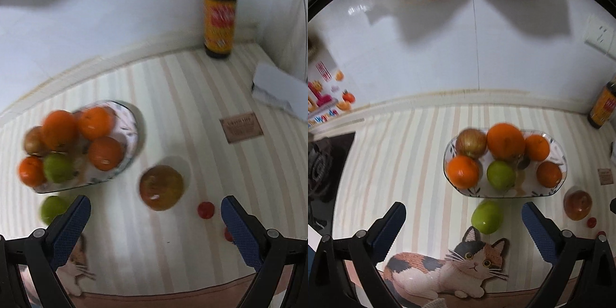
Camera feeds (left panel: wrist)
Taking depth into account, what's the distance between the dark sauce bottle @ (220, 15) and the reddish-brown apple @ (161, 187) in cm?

Roughly 30.2 cm.

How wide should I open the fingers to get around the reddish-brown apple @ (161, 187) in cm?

Roughly 6.0 cm.

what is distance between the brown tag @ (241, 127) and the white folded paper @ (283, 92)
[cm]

Roughly 12.3 cm.

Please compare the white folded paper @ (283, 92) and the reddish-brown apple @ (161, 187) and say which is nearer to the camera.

The reddish-brown apple.

